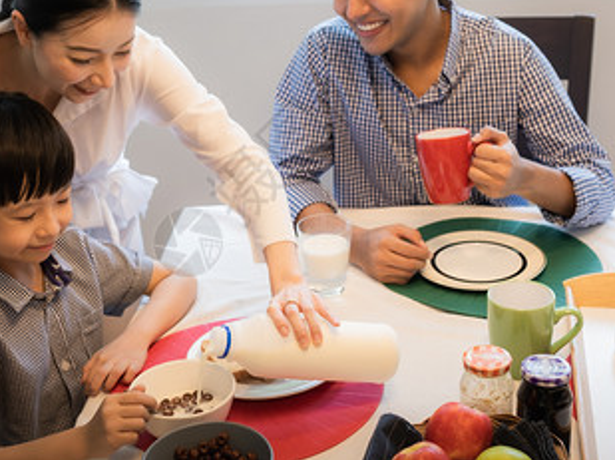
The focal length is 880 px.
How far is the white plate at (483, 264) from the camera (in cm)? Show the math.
Edges: (426, 260), (546, 260)
Real size ≈ 19.3 cm
Size in pixels = 546 - 426 = 120 px
Depth = focal length · real size / size in pixels = 880 · 19.3 / 120 = 141.5 cm
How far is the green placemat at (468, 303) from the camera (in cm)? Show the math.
Edges: (389, 287), (602, 267)
Real size ≈ 33.9 cm
Size in pixels = √((602 - 389)² + (287 - 267)²) = 214 px
Depth = focal length · real size / size in pixels = 880 · 33.9 / 214 = 139.4 cm
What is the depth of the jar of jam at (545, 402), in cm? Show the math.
Edges: (566, 360), (566, 447)
Real size ≈ 9.0 cm
Size in pixels = 447 - 360 = 87 px
Depth = focal length · real size / size in pixels = 880 · 9.0 / 87 = 91.0 cm
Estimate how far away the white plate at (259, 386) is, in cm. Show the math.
Edges: (191, 345), (310, 390)
Real size ≈ 15.8 cm
Size in pixels = √((310 - 191)² + (390 - 345)²) = 127 px
Depth = focal length · real size / size in pixels = 880 · 15.8 / 127 = 109.5 cm
